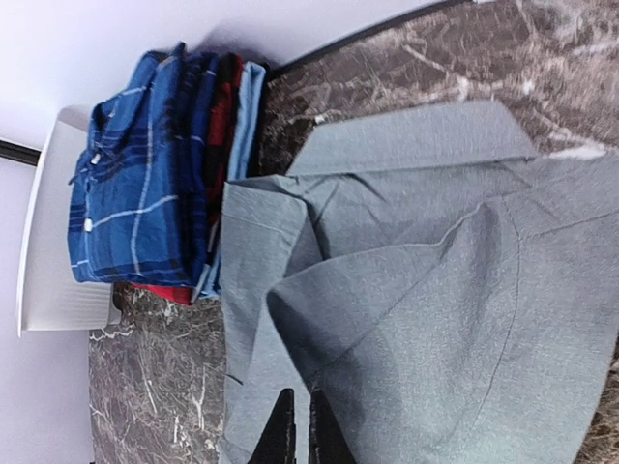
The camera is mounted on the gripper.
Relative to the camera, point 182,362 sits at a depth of 12.9 inches.
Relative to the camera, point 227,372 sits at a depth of 10.4 inches.
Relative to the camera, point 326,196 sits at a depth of 8.8 inches.
